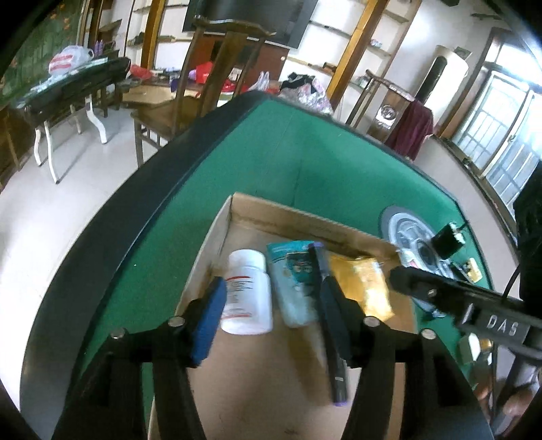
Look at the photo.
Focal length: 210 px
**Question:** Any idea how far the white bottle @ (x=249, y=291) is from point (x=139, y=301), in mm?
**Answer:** 89 mm

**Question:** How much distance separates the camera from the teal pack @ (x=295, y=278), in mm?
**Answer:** 146 mm

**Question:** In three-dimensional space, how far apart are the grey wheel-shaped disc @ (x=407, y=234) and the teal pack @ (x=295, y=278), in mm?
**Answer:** 256 mm

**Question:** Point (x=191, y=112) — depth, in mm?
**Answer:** 783 mm

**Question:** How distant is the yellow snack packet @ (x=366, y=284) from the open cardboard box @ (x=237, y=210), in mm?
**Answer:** 127 mm

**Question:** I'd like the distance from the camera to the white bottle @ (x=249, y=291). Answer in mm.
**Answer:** 132 mm

